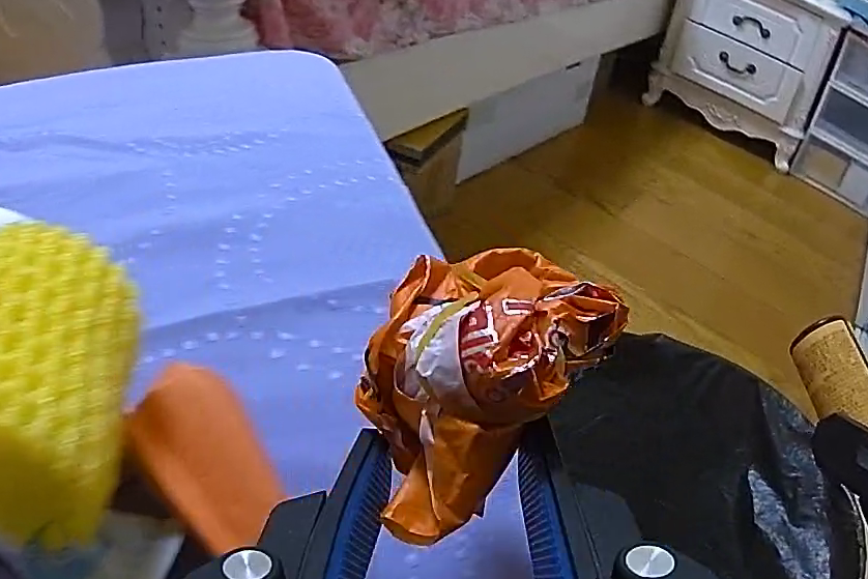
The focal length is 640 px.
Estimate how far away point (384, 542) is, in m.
0.162
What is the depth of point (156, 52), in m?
0.805
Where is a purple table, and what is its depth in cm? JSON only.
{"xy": [196, 214], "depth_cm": 25.7}
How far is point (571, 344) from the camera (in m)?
0.105
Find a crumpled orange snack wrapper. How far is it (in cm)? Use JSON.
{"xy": [486, 365], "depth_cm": 9.9}
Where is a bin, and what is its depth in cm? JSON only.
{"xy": [683, 473], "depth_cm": 41.1}
